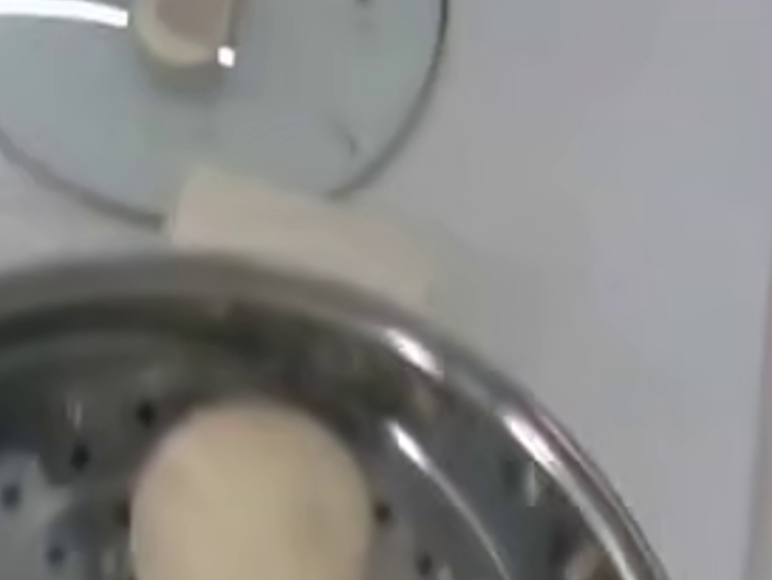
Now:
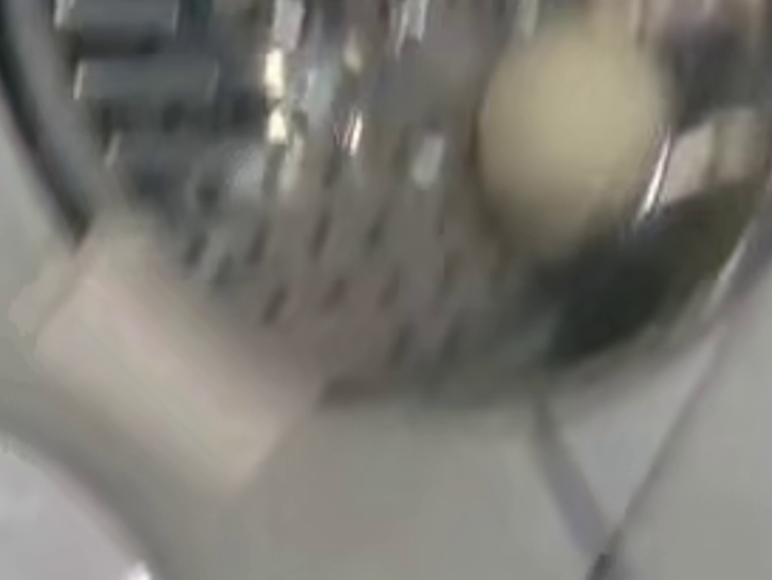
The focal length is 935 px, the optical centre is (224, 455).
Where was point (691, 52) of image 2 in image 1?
out of view
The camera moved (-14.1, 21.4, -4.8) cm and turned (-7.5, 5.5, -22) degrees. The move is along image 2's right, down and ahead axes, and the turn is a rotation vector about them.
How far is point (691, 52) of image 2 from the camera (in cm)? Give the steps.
Same point in image 1: out of view, so can't triangulate
Depth ≈ 35.3 cm
